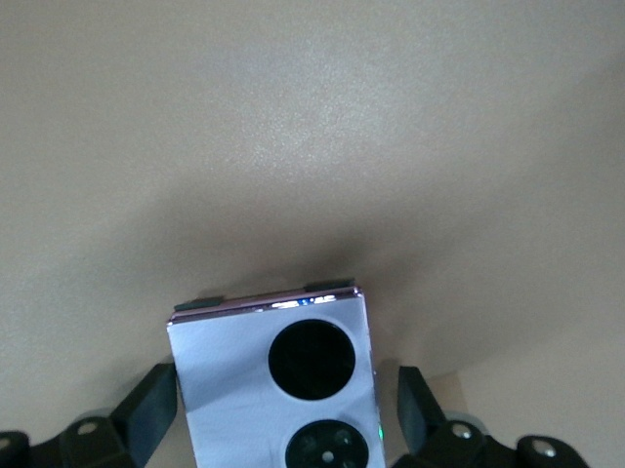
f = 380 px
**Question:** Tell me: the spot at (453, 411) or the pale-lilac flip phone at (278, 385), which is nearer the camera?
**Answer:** It's the pale-lilac flip phone at (278, 385).

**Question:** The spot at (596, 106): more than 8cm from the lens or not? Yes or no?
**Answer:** yes

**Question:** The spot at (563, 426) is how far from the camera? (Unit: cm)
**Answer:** Roughly 16.5cm from the viewpoint.

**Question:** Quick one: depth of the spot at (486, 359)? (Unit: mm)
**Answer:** Maybe 160mm.

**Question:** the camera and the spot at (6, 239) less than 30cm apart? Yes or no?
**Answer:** yes

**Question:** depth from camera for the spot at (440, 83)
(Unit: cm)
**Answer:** The spot at (440, 83) sits about 14.6cm away.

